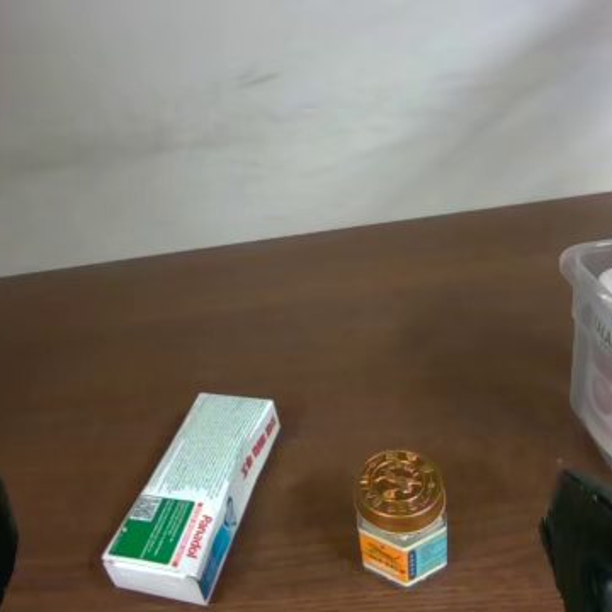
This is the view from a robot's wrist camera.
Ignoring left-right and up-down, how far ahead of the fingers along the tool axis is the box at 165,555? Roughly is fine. About 0.10 metres.
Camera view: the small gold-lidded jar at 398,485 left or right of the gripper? Right.
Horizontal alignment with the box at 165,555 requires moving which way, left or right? Left.
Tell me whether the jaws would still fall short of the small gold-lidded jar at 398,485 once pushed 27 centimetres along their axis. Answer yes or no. No.
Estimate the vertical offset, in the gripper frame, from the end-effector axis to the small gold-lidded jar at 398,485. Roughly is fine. Down: 0.10 metres.
